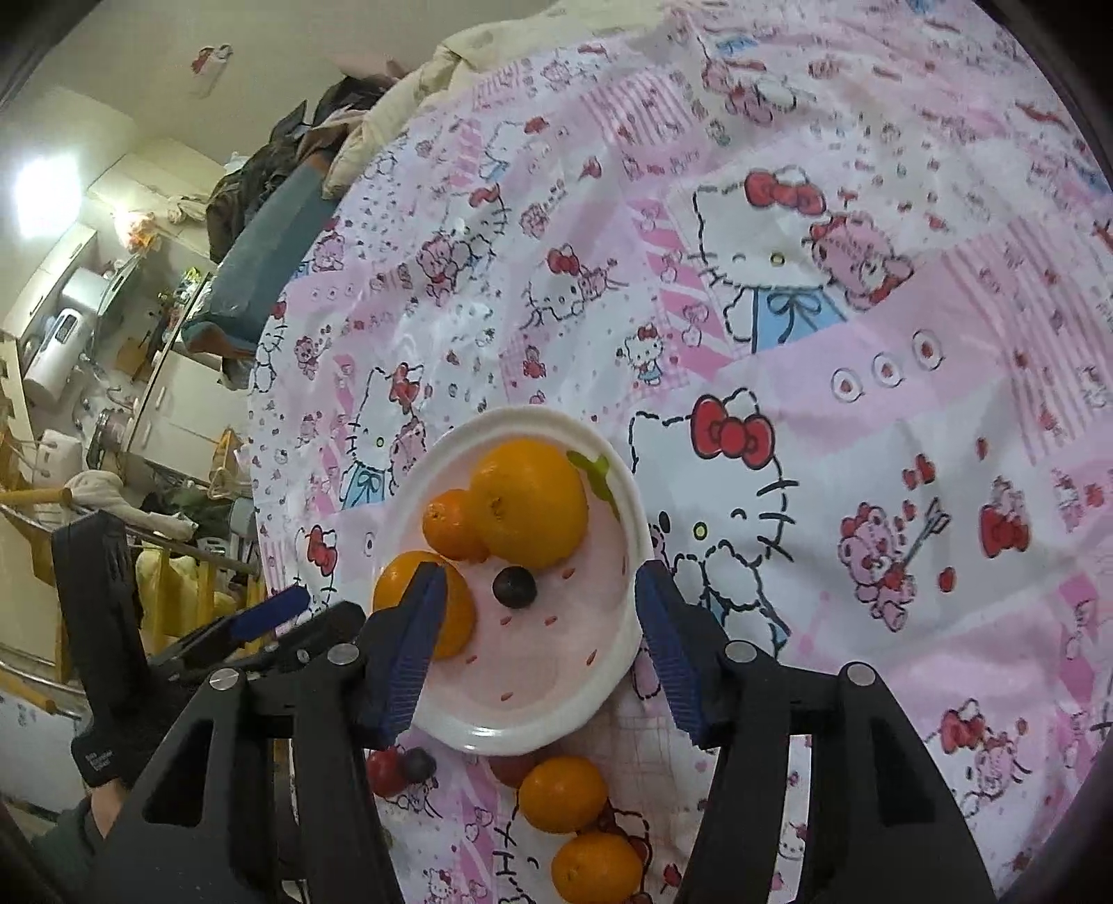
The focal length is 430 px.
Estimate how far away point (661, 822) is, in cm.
13.8
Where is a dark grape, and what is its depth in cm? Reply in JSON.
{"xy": [419, 763], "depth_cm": 21.8}
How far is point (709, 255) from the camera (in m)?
0.218
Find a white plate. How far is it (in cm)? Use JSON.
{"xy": [627, 647], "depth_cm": 16.7}
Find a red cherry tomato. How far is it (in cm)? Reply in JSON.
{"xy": [385, 774], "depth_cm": 21.3}
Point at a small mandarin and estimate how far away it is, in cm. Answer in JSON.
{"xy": [449, 526], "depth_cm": 24.1}
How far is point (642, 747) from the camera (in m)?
0.156
